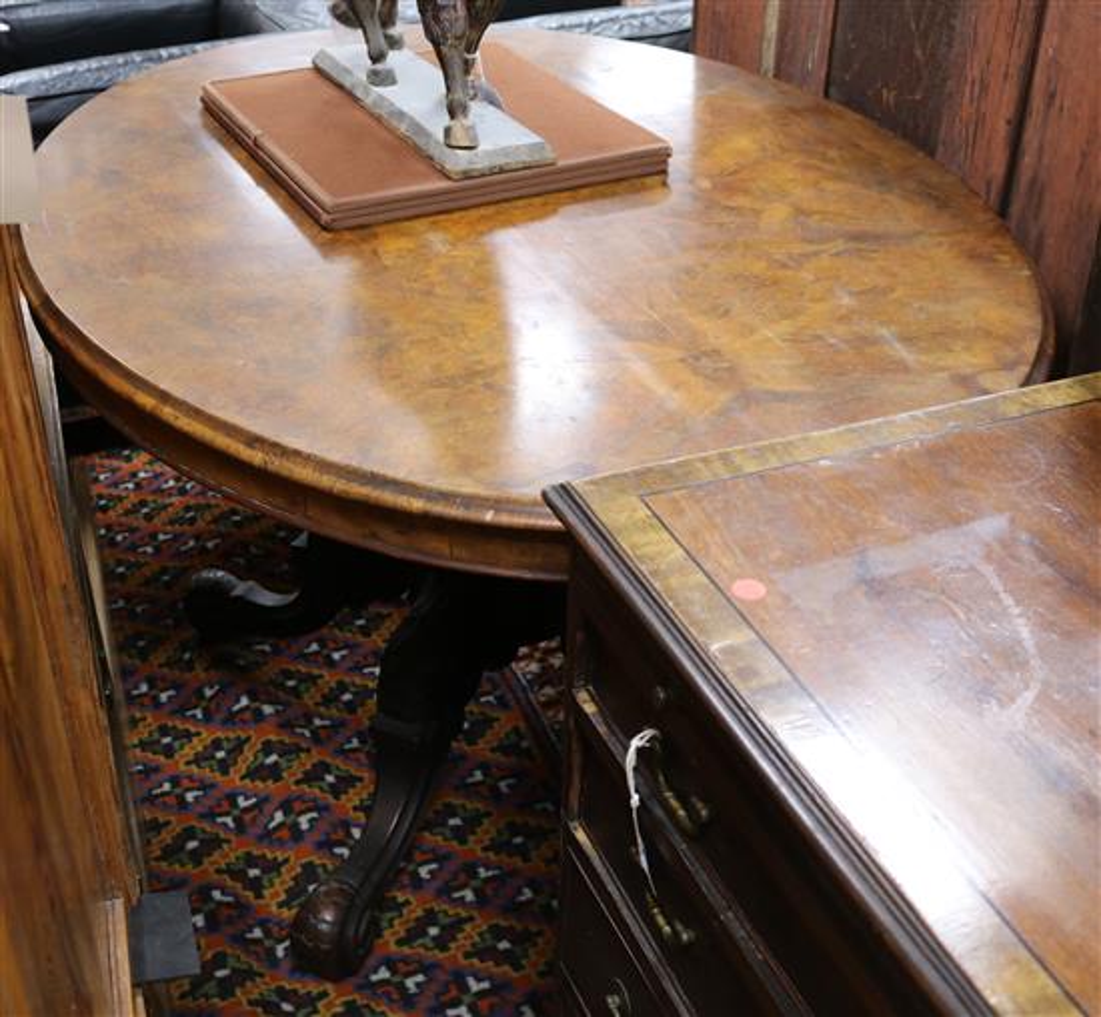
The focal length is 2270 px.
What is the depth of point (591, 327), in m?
2.10
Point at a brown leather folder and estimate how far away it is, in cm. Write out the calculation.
Position in the image: (395, 171)
Edges: (211, 115), (667, 151)
Apparent size = sqrt((667 - 211)**2 + (151 - 115)**2) = 457 px
Physical size ~ 48.2 cm
Depth = focal length * physical size / apparent size = 2270 * 48.2 / 457 = 239.4 cm
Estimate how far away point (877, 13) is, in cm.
257.4
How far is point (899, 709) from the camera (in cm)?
159.5
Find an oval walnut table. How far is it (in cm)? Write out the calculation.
Position in the image: (501, 343)
Edges: (101, 407), (1021, 263)
Apparent size = sqrt((1021 - 101)**2 + (407 - 263)**2) = 931 px
Physical size ~ 88.0 cm
Depth = focal length * physical size / apparent size = 2270 * 88.0 / 931 = 214.6 cm
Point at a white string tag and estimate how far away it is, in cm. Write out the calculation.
Position in the image: (635, 797)
Edges: (639, 731), (655, 895)
Apparent size = sqrt((655 - 639)**2 + (895 - 731)**2) = 165 px
Physical size ~ 12.8 cm
Depth = focal length * physical size / apparent size = 2270 * 12.8 / 165 = 176.1 cm
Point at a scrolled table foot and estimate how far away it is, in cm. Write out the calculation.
Position in the image: (415, 741)
Edges: (311, 969), (491, 581)
Apparent size = sqrt((491 - 311)**2 + (969 - 581)**2) = 428 px
Physical size ~ 46.4 cm
Depth = focal length * physical size / apparent size = 2270 * 46.4 / 428 = 246.1 cm
